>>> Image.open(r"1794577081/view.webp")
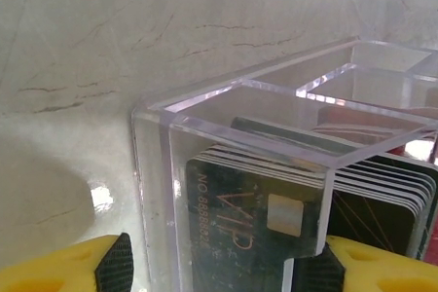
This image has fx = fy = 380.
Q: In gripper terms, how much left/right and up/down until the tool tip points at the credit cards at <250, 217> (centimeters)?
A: Needs 0.8 centimeters to the right and 1.0 centimeters up to point at the credit cards at <250, 217>.
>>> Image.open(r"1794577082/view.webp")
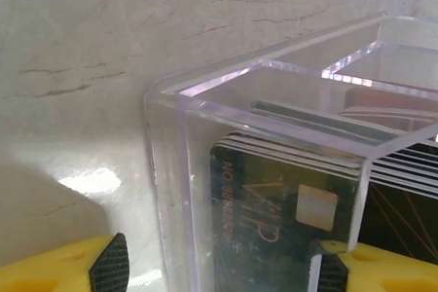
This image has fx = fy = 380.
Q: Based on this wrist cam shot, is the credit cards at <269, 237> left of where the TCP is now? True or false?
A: False.
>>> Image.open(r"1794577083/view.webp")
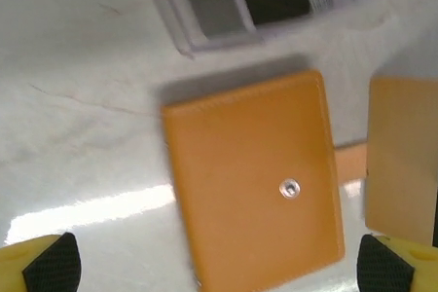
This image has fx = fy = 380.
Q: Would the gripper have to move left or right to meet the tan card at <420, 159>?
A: For the tan card at <420, 159>, it's right.
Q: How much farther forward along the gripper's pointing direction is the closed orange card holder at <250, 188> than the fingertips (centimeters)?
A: 7.5 centimeters more.
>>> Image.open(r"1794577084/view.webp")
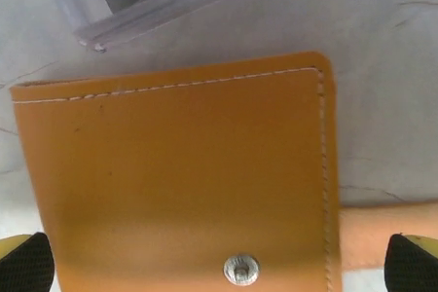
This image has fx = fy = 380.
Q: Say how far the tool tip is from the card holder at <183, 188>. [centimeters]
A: About 1.9 centimeters straight-line.
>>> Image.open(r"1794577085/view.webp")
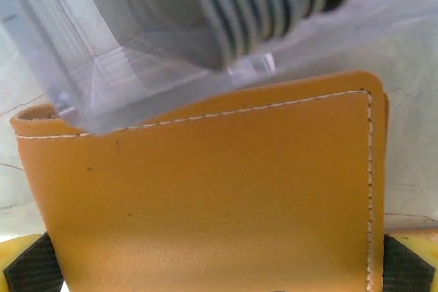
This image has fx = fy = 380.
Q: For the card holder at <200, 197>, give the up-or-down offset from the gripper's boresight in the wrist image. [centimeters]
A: 2.3 centimeters up relative to the gripper axis.
